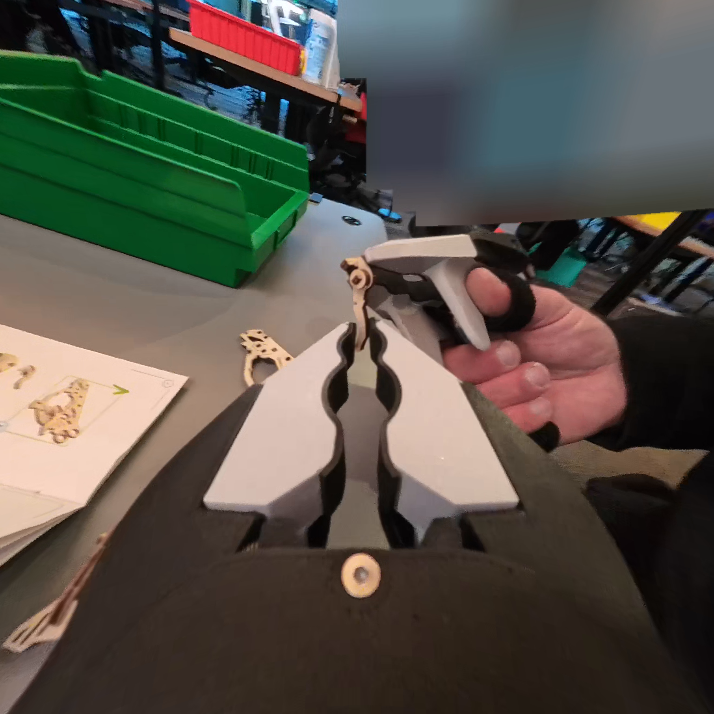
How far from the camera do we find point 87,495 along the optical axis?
0.509 ft

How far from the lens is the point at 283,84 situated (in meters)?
1.336

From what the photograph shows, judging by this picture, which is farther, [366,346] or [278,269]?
[278,269]

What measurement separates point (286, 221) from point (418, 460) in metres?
0.348

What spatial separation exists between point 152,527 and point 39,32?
4383mm

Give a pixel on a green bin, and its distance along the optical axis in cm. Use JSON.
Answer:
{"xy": [149, 173], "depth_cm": 24.5}

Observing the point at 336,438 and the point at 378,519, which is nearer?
the point at 336,438

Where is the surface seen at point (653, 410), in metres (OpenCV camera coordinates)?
(0.193, 0.034, 0.201)

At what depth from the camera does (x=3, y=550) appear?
119 mm

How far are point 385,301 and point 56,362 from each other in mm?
209

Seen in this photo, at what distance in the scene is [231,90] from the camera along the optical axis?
4490 mm

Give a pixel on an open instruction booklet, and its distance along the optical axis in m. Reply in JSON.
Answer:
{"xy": [67, 407], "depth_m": 0.183}

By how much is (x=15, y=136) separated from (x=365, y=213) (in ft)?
1.516

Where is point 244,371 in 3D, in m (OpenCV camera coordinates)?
(-0.083, 0.011, 0.239)

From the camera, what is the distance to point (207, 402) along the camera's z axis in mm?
217

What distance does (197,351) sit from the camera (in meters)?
0.247

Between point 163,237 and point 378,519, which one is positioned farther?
point 163,237

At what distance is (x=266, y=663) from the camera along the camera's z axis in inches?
1.63

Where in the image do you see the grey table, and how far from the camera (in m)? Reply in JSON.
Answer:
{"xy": [149, 304], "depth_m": 0.267}

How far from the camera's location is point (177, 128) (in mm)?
398
